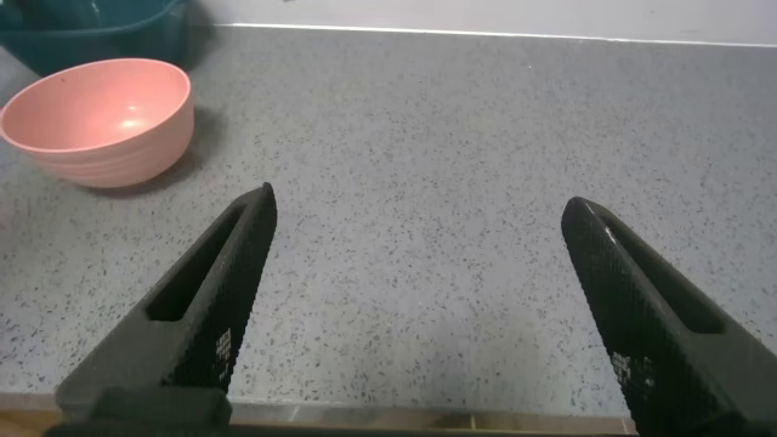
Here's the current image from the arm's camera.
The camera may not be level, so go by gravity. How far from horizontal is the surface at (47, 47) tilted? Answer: About 67 deg
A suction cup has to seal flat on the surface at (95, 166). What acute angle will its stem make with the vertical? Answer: About 75 deg
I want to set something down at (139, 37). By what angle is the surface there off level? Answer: About 68 deg
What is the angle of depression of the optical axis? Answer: About 46 deg
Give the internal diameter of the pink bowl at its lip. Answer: About 13.5 cm
